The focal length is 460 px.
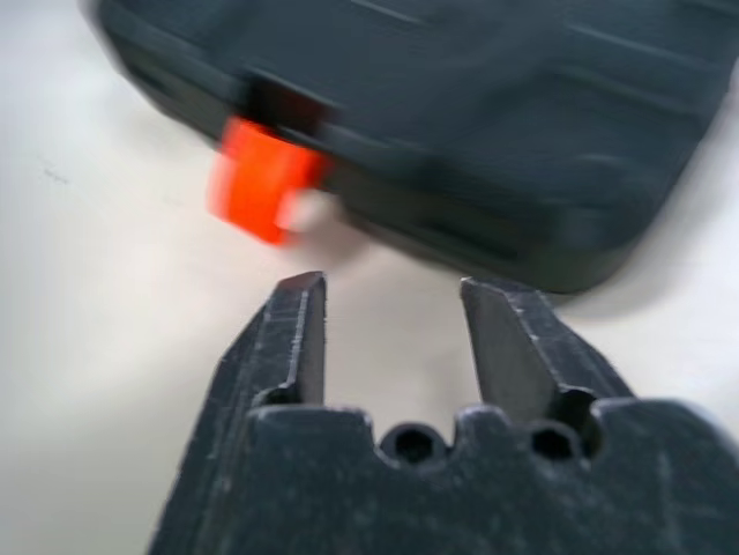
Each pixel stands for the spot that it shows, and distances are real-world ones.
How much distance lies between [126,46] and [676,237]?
0.229 meters

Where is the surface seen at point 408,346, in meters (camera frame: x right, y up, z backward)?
(0.016, -0.026, -0.161)

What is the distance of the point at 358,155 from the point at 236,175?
0.156 ft

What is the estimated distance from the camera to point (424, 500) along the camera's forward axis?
0.053 m

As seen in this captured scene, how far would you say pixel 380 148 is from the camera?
0.466 ft

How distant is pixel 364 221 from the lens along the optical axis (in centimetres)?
18.8

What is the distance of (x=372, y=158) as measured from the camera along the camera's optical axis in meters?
0.144

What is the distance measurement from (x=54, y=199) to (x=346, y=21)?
0.548ft

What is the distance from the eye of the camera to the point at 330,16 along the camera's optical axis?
164 mm

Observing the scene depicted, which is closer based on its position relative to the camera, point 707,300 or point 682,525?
point 682,525

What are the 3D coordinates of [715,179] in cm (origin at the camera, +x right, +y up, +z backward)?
(13.4, 3.6, -16.9)

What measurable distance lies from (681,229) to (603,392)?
0.132 meters

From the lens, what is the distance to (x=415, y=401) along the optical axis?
150 mm

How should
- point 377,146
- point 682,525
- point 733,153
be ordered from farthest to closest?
point 733,153 > point 377,146 > point 682,525

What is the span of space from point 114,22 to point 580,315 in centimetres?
21.2

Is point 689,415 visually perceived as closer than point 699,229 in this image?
Yes

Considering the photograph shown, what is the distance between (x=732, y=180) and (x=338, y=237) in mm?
152

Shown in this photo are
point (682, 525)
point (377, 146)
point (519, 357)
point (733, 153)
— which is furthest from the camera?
point (733, 153)

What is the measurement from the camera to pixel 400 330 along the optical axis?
165 mm

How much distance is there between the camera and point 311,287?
0.090 metres

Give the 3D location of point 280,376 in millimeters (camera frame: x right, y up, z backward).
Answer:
(-12, -15, -67)

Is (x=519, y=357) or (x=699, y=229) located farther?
(x=699, y=229)

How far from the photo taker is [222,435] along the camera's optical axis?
0.066m
